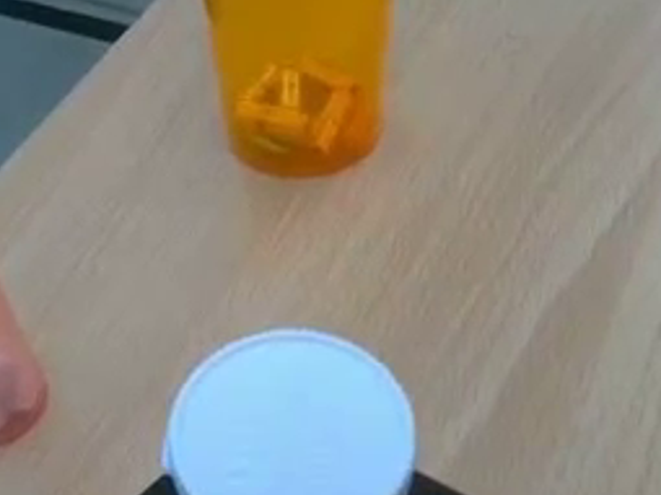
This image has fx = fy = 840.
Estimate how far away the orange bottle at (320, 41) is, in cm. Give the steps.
True span: about 3.7 cm
Endpoints: (213, 41), (387, 41)
Span in pixels = 387 - 213 = 174 px
Distance from the camera = focal length * true span / span in pixels = 840 * 3.7 / 174 = 17.9 cm
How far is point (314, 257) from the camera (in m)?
0.183
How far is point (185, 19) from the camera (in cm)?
23.8
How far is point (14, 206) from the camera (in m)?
0.203
